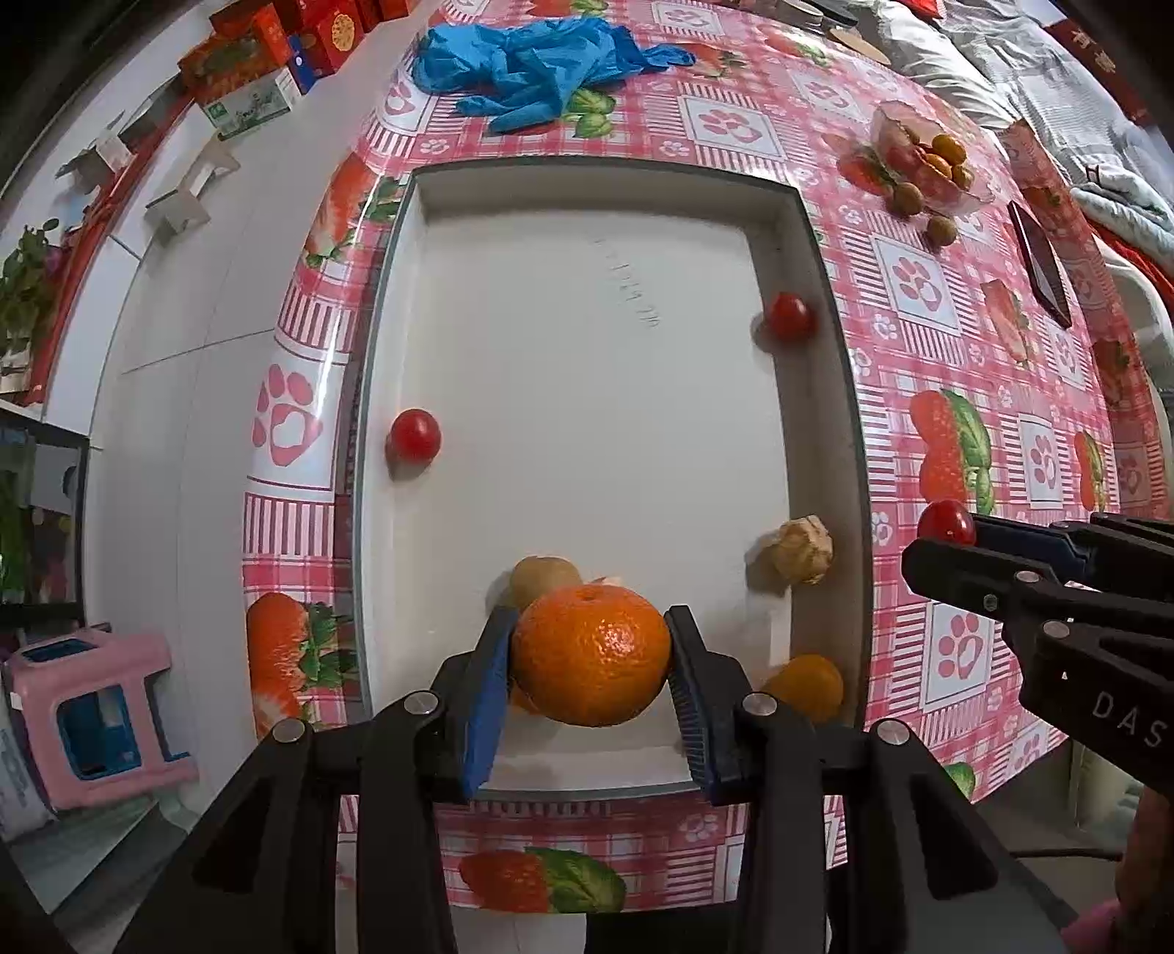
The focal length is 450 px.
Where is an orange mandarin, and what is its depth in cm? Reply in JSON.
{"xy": [591, 652], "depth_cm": 9.6}
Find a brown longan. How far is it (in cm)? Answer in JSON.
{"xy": [543, 577], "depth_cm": 17.0}
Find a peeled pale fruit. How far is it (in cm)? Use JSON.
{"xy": [803, 549], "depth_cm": 17.7}
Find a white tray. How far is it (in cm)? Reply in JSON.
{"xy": [587, 169], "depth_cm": 19.1}
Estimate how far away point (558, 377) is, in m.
0.20
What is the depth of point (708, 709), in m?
0.08
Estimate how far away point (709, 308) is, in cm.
21.1
